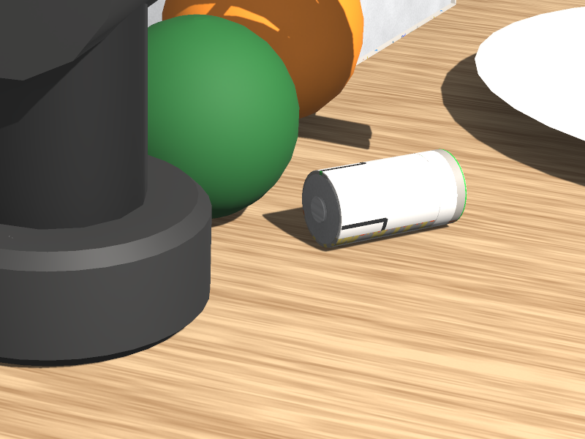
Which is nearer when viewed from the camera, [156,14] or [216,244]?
[216,244]

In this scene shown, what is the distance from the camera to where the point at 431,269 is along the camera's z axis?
49.7cm

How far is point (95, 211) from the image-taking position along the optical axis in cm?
43.1

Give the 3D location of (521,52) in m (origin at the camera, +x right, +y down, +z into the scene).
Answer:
(0.101, -0.074, 0.675)

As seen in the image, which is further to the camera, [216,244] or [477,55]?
[477,55]

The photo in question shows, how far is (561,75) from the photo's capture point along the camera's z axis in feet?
2.18

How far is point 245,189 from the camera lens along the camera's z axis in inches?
19.78

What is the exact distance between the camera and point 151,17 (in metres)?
0.71

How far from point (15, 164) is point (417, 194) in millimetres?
146

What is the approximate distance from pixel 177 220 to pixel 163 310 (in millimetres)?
26

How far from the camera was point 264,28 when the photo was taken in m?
0.57

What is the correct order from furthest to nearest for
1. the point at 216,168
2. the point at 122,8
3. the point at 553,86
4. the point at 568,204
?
1. the point at 553,86
2. the point at 568,204
3. the point at 216,168
4. the point at 122,8

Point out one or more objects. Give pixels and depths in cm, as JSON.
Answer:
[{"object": "battery", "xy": [383, 197], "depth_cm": 50.2}]

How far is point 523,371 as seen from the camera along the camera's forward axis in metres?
0.44

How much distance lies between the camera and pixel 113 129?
0.42 m

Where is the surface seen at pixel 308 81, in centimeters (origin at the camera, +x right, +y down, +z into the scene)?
(0.6, -5.3, 58.7)

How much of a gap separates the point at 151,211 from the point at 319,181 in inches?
3.12

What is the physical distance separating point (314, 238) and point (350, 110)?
0.14 m
